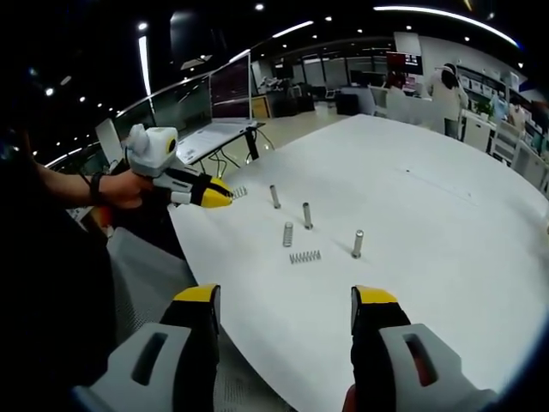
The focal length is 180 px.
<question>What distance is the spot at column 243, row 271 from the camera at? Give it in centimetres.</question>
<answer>30 cm.</answer>
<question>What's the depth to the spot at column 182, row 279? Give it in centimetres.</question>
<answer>29 cm.</answer>
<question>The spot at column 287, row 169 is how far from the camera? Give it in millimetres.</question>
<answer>552 mm.</answer>
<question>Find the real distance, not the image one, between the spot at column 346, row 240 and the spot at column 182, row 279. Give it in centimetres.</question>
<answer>32 cm.</answer>
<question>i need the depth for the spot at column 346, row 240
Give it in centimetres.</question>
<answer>31 cm.</answer>
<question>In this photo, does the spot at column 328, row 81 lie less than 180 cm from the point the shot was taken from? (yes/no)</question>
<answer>No.</answer>
